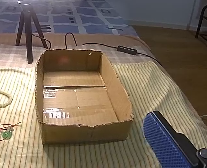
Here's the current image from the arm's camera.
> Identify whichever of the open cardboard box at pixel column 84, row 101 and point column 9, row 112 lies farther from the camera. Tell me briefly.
The open cardboard box at pixel column 84, row 101 is deeper.
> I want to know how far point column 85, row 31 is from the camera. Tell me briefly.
It's 857 mm away.
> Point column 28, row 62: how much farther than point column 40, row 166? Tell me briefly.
260 mm farther.
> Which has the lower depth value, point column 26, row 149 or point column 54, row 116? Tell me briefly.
The closer one is point column 26, row 149.
